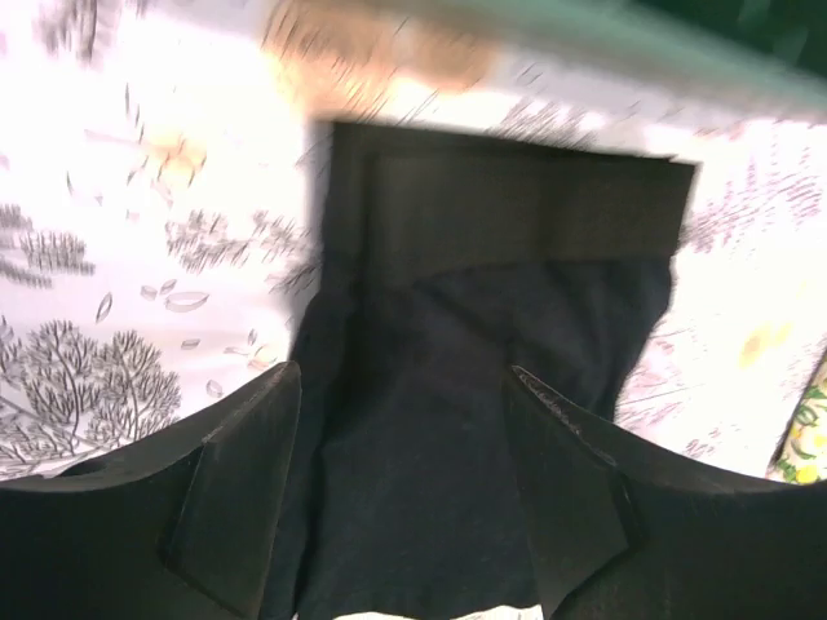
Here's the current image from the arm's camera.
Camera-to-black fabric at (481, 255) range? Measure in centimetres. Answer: About 17.7 centimeters
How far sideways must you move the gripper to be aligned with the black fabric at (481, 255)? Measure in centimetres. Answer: Right: 2.8 centimeters
